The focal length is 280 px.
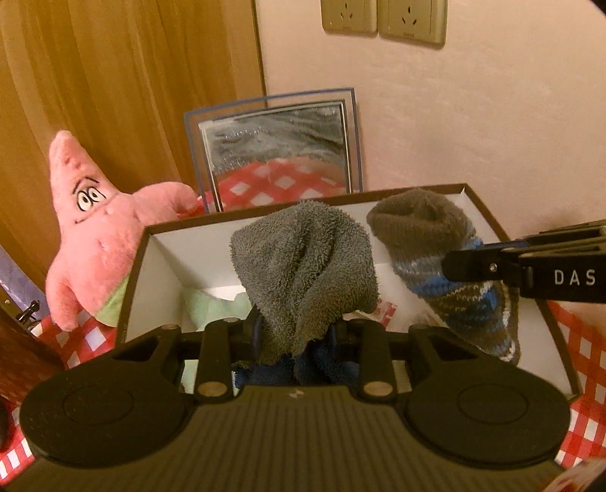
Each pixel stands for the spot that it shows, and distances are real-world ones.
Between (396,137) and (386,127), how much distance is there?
0.066 feet

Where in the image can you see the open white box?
[547,351]

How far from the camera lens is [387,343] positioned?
8.2cm

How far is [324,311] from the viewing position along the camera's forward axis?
4.41 inches

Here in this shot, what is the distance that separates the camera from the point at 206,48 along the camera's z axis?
338mm

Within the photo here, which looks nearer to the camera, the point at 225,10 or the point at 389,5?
the point at 389,5

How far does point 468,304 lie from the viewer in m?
0.142

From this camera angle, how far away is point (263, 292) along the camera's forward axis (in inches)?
4.85

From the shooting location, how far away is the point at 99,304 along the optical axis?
24.2 cm

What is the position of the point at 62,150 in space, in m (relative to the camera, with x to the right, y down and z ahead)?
(-0.274, -0.105, 0.234)

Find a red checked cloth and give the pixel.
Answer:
(583, 352)

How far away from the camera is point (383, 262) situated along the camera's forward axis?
339mm

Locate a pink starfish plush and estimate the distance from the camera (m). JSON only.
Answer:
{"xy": [95, 231], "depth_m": 0.236}

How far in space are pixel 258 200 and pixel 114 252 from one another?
24.8cm

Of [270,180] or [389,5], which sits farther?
[270,180]

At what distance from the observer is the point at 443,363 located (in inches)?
2.50

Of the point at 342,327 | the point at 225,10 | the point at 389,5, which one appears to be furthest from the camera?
the point at 225,10

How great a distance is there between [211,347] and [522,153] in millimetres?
342

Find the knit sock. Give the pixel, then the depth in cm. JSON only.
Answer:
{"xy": [436, 242], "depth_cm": 14.9}

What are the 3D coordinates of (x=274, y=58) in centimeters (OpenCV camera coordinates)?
(-3.7, -30.6, 40.4)

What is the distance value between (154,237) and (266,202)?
8.23 inches
